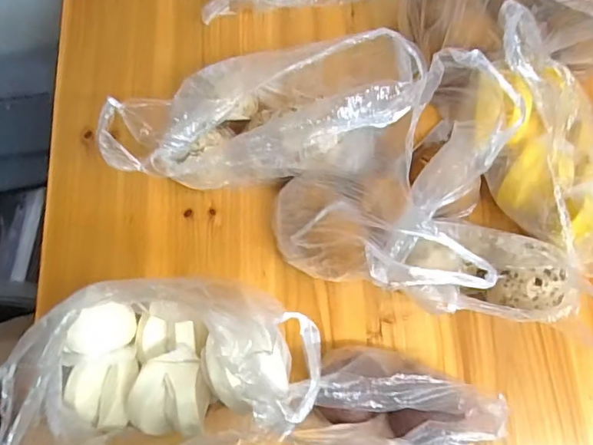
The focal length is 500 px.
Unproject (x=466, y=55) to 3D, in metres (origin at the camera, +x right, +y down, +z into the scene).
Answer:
(0.167, -0.164, 0.491)

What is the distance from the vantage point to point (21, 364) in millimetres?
385

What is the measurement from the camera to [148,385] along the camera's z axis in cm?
48.5

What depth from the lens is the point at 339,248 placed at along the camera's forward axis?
1.640ft

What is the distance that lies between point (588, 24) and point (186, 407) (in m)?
0.582

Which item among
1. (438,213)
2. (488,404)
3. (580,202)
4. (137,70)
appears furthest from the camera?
(137,70)

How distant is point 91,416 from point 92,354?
0.063 metres

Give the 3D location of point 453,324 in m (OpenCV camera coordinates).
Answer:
(0.184, 0.119, 0.586)

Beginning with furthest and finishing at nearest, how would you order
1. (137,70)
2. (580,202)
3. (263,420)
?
(137,70) → (580,202) → (263,420)

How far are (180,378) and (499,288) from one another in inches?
13.16

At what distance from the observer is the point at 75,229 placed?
1.972ft

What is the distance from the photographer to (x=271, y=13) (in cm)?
67.8

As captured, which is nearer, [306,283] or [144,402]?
[144,402]

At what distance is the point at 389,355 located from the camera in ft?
1.805

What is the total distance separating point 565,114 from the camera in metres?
0.509

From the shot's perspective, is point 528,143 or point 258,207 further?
point 258,207

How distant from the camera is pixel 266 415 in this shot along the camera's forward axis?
14.84 inches

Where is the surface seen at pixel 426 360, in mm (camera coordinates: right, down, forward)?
(149, 158, 574)

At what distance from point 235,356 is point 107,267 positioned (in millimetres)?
301

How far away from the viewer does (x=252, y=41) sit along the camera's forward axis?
2.192 feet

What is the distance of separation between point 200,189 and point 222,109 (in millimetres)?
156

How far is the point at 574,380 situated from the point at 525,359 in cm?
5.8

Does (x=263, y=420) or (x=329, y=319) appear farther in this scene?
(x=329, y=319)
